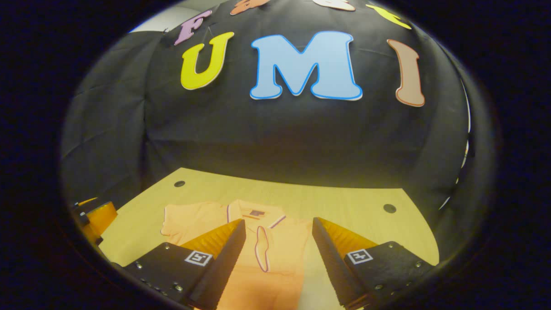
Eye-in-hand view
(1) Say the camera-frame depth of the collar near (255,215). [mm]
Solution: It's 387 mm away.
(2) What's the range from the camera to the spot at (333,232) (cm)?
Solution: The spot at (333,232) sits about 10.4 cm away.
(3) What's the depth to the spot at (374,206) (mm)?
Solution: Estimated at 383 mm.
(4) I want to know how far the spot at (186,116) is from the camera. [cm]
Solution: About 55.2 cm.
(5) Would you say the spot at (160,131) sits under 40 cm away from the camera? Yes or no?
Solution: no
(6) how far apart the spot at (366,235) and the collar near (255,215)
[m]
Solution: Straight line: 0.330 m.
